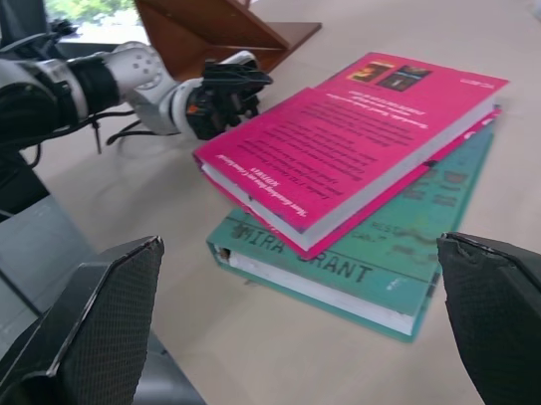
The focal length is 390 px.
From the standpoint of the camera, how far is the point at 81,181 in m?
0.47

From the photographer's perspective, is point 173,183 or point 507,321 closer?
point 507,321

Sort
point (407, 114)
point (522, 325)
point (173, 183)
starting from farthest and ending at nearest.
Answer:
point (173, 183) > point (407, 114) > point (522, 325)

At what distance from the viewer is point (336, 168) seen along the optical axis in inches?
11.58

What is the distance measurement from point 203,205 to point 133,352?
0.31 meters

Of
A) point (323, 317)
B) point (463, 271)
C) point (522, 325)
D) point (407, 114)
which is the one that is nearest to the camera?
point (522, 325)

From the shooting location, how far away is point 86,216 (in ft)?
1.36

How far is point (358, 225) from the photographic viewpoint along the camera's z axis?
11.03 inches

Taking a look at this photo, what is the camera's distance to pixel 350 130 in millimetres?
326

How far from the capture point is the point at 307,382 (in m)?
0.23

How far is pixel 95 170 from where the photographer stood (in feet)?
1.58

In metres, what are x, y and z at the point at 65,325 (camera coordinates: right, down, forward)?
(-0.033, 0.020, 0.061)

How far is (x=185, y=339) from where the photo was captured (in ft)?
0.91

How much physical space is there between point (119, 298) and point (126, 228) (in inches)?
13.03

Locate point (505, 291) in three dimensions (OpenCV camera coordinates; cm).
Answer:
(4.3, 1.6, 7.1)

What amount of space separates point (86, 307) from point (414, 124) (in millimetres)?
300

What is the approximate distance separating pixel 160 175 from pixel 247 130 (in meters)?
0.13

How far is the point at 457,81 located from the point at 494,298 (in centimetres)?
32.1

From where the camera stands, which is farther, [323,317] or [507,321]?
[323,317]

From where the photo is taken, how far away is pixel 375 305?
0.23 m

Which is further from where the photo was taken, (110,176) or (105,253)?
(110,176)

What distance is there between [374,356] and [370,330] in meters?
0.02

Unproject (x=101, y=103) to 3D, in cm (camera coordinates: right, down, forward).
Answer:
(-17.8, -10.4, 40.6)
